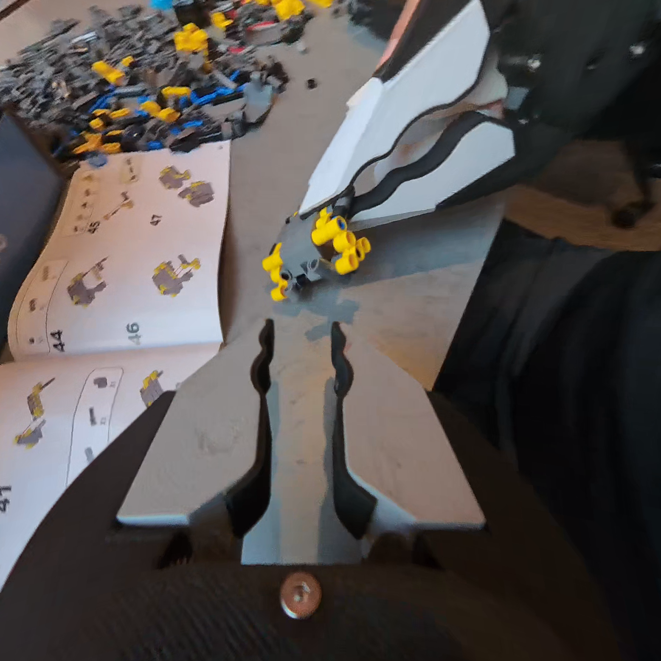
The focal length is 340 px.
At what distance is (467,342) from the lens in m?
0.32

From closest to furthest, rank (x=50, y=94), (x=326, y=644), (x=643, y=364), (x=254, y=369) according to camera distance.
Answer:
(x=326, y=644) < (x=254, y=369) < (x=643, y=364) < (x=50, y=94)

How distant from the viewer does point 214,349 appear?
7.36 inches

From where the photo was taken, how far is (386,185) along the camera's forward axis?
0.593 feet

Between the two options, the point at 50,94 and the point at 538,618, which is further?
the point at 50,94

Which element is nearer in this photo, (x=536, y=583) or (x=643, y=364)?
(x=536, y=583)

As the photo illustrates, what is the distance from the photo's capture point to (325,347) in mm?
194

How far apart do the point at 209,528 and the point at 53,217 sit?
28.8 cm

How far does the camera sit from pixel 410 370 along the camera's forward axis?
0.613ft

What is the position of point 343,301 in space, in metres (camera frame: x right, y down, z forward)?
(0.006, -0.016, 0.208)

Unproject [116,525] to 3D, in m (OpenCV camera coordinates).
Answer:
(-0.039, 0.036, 0.057)

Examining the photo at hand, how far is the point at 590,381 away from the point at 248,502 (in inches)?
8.66

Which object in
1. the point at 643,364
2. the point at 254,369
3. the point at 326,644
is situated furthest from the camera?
the point at 643,364

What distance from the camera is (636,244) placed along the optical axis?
3.451 feet

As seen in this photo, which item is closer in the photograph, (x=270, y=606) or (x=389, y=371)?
(x=270, y=606)

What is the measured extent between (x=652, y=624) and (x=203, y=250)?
0.954 feet

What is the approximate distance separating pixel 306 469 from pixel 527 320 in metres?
0.23

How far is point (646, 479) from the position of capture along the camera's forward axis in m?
0.16

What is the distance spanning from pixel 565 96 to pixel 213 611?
217 millimetres

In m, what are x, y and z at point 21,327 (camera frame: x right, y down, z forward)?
(-0.182, -0.002, 0.187)

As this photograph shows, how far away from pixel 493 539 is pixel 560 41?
0.608 ft

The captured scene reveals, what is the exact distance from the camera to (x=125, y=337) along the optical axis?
0.624 feet

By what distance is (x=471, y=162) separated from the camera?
176 millimetres
